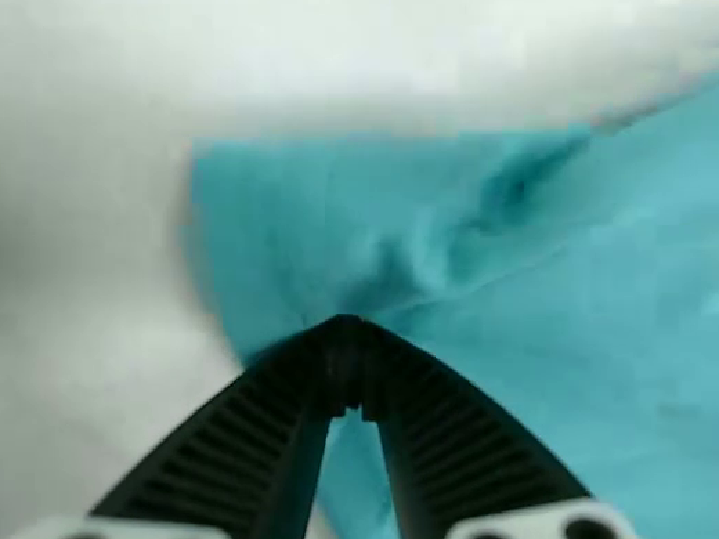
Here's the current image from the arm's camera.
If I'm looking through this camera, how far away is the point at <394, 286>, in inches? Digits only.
5
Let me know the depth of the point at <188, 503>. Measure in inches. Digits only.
3
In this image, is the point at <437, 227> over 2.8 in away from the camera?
Yep
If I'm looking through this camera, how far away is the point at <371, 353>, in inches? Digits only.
5
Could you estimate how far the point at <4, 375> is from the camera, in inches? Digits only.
5
